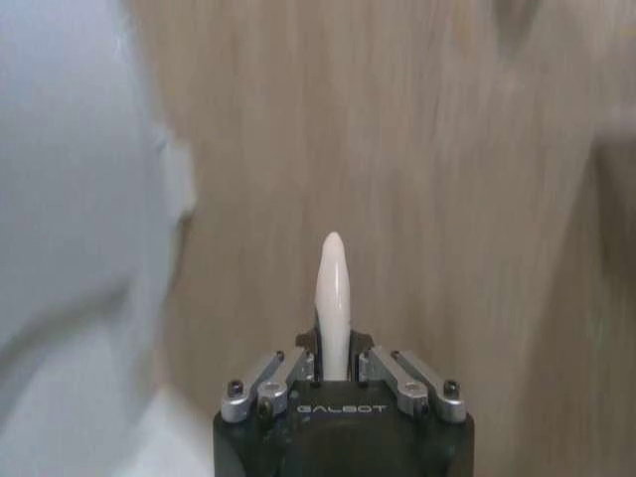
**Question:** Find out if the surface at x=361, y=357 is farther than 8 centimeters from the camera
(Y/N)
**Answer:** Y

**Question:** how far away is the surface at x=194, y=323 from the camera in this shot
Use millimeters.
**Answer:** Looking through the camera, the surface at x=194, y=323 is about 527 millimeters away.

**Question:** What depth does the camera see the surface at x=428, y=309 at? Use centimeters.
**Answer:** The estimated depth of the surface at x=428, y=309 from the camera is 40.1 centimeters.

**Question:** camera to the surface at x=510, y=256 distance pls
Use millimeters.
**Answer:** From where the picture was taken, the surface at x=510, y=256 is about 364 millimeters away.

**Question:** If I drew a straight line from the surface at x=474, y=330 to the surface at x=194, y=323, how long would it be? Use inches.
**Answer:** Straight-line distance, the surface at x=474, y=330 to the surface at x=194, y=323: 16.4 inches.

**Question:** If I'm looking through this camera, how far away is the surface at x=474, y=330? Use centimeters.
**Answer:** The depth of the surface at x=474, y=330 is 38.4 centimeters.

